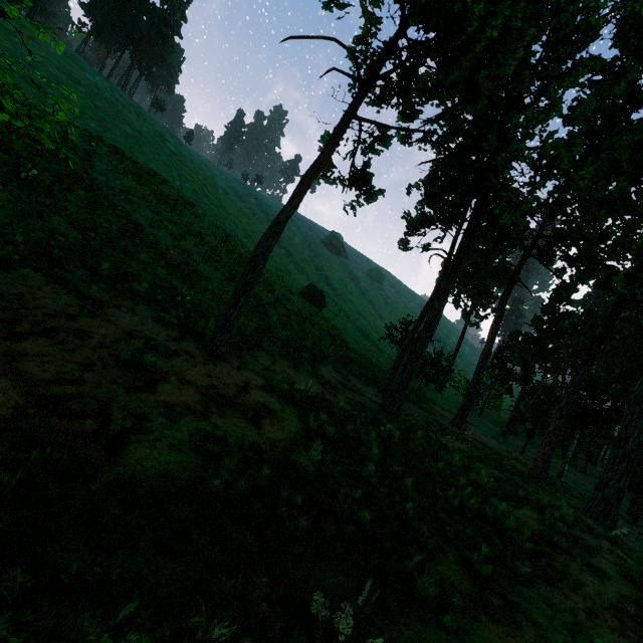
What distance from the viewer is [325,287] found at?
7056cm

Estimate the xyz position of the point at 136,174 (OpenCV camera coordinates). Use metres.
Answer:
(-15.86, -12.59, 27.50)

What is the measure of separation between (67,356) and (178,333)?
553cm

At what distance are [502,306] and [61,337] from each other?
3180cm

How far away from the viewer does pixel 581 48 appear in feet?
46.2

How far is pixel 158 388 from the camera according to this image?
19.4 feet

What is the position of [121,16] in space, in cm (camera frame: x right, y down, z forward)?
(-4356, -6627, 6988)

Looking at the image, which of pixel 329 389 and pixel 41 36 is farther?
pixel 329 389

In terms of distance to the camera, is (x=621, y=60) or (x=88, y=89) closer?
(x=621, y=60)

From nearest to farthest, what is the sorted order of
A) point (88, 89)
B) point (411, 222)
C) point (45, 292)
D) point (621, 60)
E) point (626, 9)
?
1. point (45, 292)
2. point (626, 9)
3. point (621, 60)
4. point (411, 222)
5. point (88, 89)

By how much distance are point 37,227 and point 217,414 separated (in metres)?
11.6

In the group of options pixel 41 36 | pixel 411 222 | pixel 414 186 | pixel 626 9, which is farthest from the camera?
pixel 414 186

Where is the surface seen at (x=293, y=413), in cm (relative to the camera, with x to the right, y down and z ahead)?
(-75, 250, 873)

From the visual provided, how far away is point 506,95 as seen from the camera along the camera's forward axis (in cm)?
1634

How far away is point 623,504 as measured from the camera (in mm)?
37094

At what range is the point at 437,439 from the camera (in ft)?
54.8

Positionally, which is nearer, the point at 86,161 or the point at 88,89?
the point at 86,161

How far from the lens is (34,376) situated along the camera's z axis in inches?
173

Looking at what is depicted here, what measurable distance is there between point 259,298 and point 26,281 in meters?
17.7

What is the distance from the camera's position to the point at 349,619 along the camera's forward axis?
2.40 meters

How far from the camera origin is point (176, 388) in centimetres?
633

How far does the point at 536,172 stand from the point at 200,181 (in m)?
60.5

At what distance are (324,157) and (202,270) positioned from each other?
40.4ft
